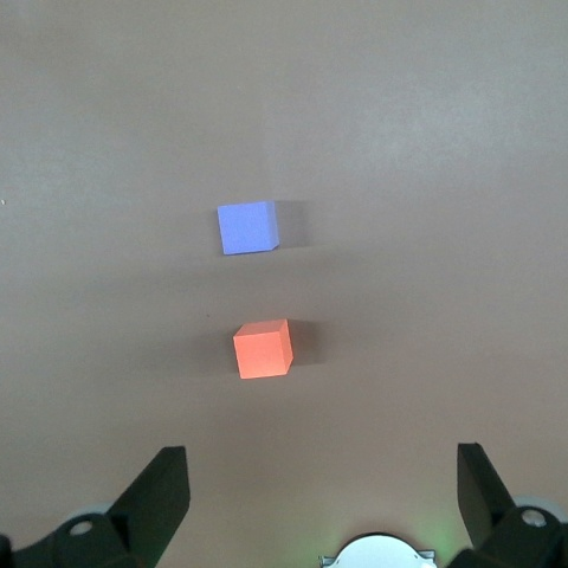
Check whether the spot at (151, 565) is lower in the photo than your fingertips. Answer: yes
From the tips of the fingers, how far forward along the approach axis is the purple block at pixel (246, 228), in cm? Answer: 40.7 centimetres
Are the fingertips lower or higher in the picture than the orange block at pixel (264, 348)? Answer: lower
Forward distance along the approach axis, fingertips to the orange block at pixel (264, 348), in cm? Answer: 42.6 centimetres
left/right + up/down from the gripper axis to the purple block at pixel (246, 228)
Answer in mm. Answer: 115 millimetres left, 83 millimetres up
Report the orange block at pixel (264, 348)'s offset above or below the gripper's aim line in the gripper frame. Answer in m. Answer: 0.071 metres down
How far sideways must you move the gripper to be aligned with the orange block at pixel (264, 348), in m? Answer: 0.100 metres left
